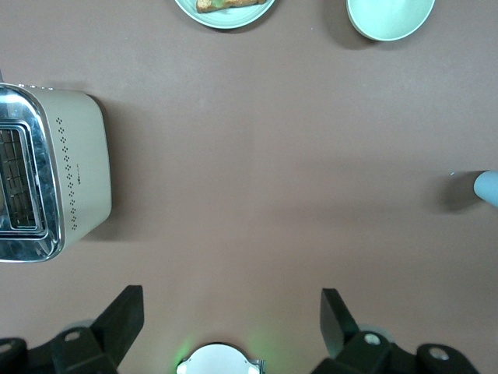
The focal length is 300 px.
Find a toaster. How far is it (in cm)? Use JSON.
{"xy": [54, 156], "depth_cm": 40.8}
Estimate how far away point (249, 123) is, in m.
0.559
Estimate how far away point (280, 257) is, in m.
0.626
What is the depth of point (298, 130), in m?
0.561
